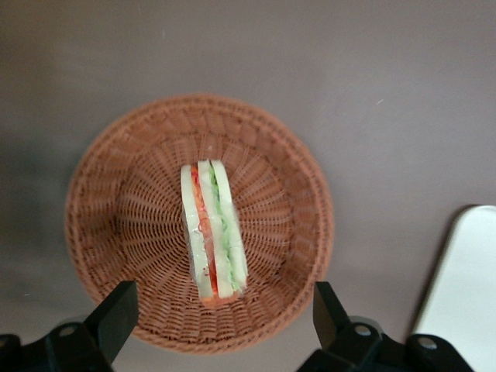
[request] how far from the sandwich @ (213,231) are the gripper tips right now
(A) 24.3 cm
(B) 3.5 cm
(C) 12.8 cm
(D) 6.7 cm
[reply] (C)
